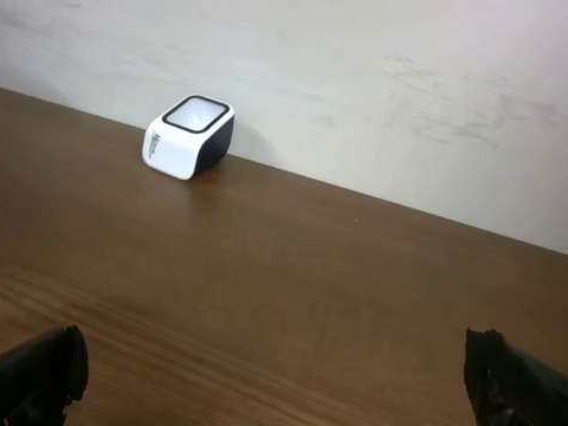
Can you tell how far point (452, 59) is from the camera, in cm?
~50.7 cm
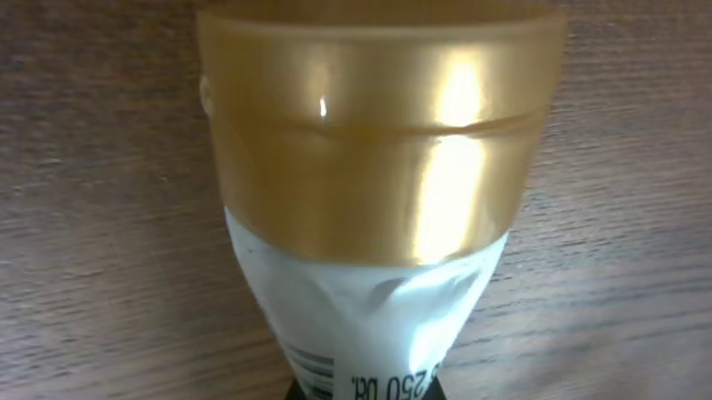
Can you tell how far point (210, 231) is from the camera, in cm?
~11.4 cm
